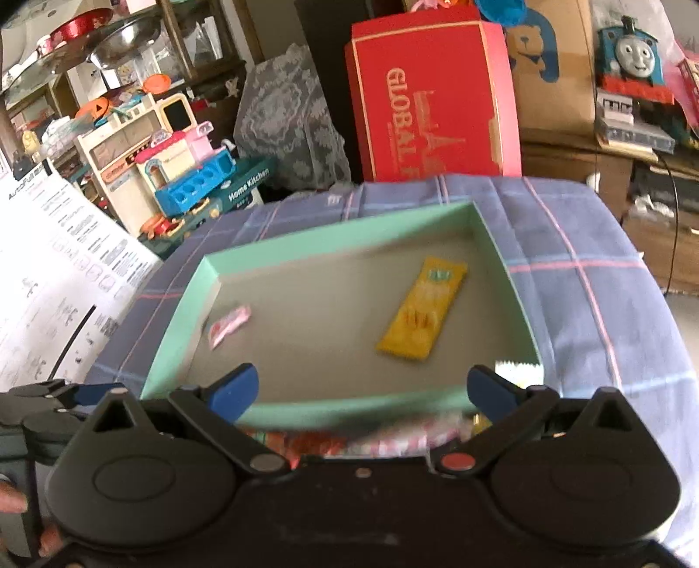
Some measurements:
* **measured depth of the point at (170, 162):** 83.4cm
* **the point at (265, 258) range from camera:** 43.5cm
* **the point at (579, 382) range from camera:** 23.4cm
